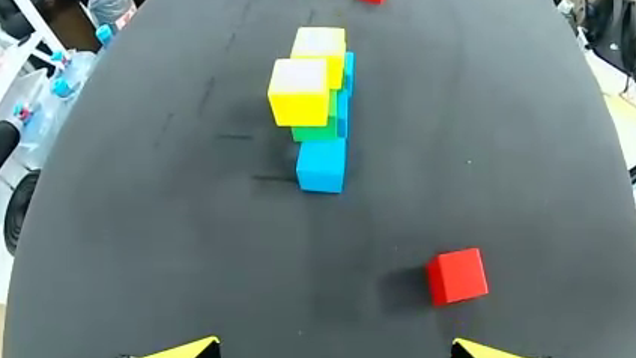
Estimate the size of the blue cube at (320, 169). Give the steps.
Actual span ≈ 3.6 cm
Opposite edges: (319, 192), (322, 141)
Span in the image = sqrt((322 - 319)^2 + (192 - 141)^2) = 51 px
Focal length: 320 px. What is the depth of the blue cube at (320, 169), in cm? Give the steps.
Depth = focal length * actual span / span in the image = 320 * 3.6 / 51 = 22.6 cm
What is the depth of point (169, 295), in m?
0.212
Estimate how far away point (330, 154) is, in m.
0.209
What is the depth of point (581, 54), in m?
0.301
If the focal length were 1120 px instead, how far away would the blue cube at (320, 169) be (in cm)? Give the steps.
Depth = focal length * actual span / span in the image = 1120 * 3.6 / 51 = 79.1 cm
